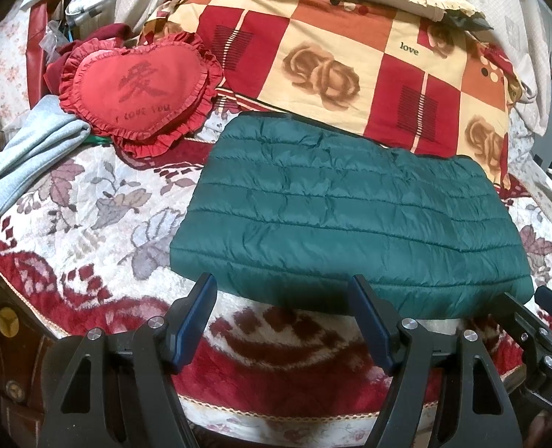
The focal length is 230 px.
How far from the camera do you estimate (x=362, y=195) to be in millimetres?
211

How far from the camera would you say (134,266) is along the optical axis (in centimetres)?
24.5

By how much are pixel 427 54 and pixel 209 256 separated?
71.0cm

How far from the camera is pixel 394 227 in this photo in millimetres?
188

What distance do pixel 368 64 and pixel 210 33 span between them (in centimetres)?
43.5

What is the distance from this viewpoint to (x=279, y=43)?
1.485 feet

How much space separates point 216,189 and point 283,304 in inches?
5.23

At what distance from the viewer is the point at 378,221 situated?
0.192m

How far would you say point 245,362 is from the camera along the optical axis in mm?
182

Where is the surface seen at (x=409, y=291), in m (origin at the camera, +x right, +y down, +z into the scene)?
(0.111, 0.057, 0.163)

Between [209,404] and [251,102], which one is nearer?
[209,404]

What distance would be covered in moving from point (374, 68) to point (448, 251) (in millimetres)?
506

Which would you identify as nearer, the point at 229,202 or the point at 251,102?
the point at 229,202

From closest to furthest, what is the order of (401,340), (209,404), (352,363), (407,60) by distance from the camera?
(401,340) → (209,404) → (352,363) → (407,60)

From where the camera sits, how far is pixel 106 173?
1.268 ft

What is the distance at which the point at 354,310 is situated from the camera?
0.343ft

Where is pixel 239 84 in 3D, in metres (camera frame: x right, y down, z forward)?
(-0.091, -0.340, 0.483)
